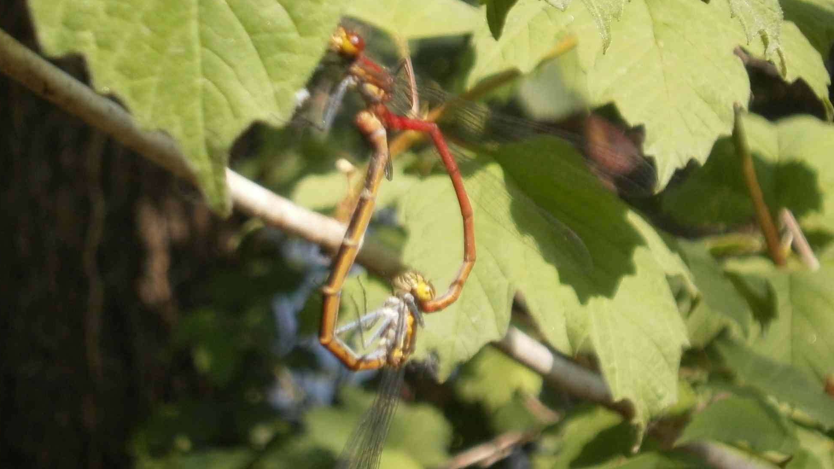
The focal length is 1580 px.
What distance is there between the shaded leaf located at (x=795, y=180) and the leaf stem located at (x=756, y=192), in cm? Round it. Spell it out.
two centimetres

check: width of the green leaf located at (x=549, y=267) < 1 centimetre?
no

Tell me: the shaded leaf located at (x=795, y=180) or the thin branch located at (x=304, y=224), which is nearer the camera?
the thin branch

